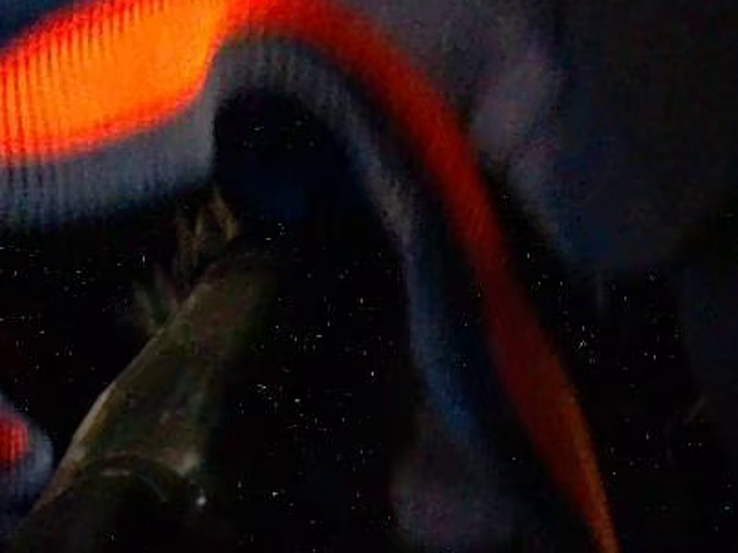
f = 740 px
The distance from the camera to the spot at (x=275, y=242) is 7.1 centimetres.
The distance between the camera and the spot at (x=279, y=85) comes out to 6.3 centimetres.
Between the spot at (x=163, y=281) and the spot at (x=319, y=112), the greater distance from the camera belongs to the spot at (x=163, y=281).
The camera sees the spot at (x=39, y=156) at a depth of 7.0 centimetres.
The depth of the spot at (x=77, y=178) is 7.0 centimetres.
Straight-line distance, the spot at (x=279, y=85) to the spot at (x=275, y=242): 1.6 centimetres.
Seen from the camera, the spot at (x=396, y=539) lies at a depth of 9.2 centimetres.
